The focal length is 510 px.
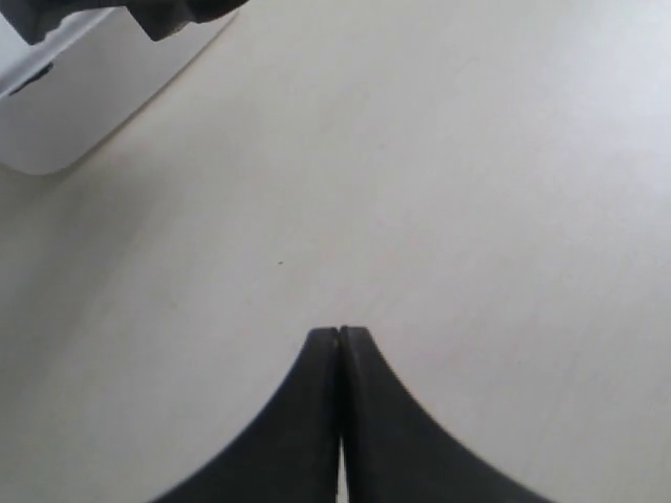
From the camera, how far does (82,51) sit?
0.791ft

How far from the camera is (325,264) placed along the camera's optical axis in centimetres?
21.7

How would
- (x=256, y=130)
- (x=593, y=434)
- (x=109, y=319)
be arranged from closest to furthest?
(x=593, y=434)
(x=109, y=319)
(x=256, y=130)

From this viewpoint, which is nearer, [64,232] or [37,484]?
[37,484]

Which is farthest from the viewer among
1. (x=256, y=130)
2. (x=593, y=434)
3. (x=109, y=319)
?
(x=256, y=130)

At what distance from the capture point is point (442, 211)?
0.735 feet

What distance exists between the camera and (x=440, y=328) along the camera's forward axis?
19.7cm

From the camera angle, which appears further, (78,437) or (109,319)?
(109,319)

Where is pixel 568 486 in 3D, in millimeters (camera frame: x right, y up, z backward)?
(75, -82, -165)

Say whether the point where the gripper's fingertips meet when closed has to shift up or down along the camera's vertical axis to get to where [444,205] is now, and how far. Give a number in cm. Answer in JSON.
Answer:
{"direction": "up", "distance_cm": 4.2}

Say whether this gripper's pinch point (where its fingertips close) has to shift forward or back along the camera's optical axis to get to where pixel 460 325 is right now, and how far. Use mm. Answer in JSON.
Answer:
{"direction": "forward", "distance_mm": 77}

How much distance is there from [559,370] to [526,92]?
0.137 m

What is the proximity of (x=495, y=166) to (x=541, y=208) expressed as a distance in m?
0.028

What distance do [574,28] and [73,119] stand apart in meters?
0.258

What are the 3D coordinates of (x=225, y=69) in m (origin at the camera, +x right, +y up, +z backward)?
(-0.059, 0.088, -0.287)

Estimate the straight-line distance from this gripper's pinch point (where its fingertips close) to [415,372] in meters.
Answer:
0.078

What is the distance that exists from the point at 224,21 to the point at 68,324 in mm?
191

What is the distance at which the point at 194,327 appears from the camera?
208 millimetres

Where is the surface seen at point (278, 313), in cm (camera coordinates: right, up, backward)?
(-2.2, -3.4, -20.8)

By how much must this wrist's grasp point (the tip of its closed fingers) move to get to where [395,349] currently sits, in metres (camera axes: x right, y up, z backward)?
(0.022, -0.014, -0.075)

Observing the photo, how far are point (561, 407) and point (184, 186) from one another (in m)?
0.184

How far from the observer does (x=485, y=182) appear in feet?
0.752

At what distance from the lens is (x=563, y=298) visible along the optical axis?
0.198m

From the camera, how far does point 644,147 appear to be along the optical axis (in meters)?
0.230

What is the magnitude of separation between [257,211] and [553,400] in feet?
0.462

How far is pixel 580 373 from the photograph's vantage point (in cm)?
18.3

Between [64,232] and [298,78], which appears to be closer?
[64,232]
